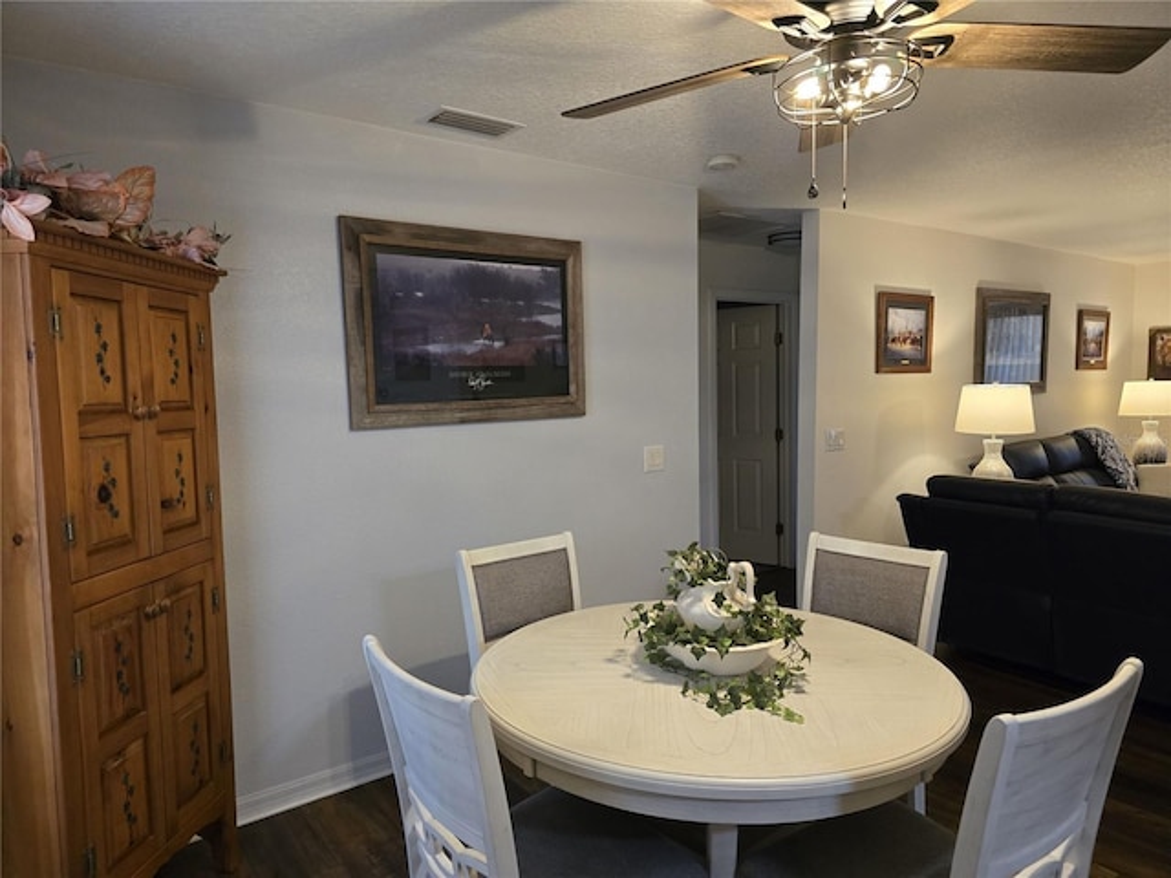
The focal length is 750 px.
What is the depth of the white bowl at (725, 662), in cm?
167.8
